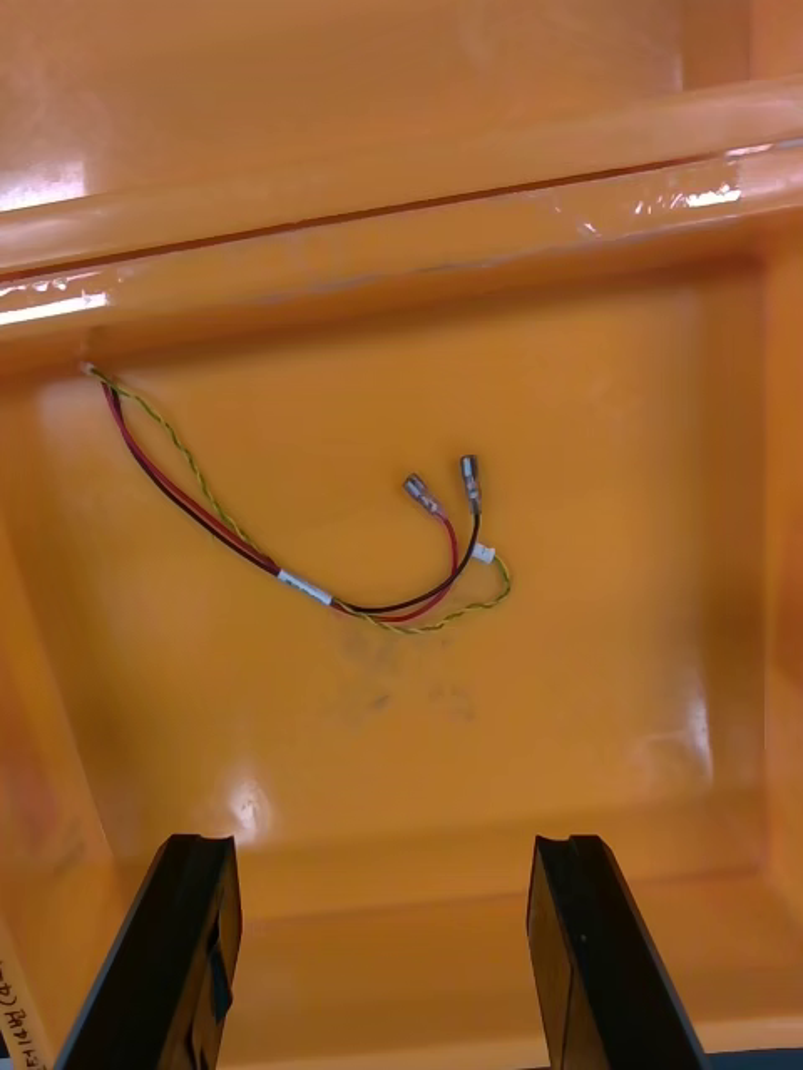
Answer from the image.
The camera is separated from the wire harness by twenty-seven centimetres.
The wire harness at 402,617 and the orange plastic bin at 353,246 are fifteen centimetres apart.
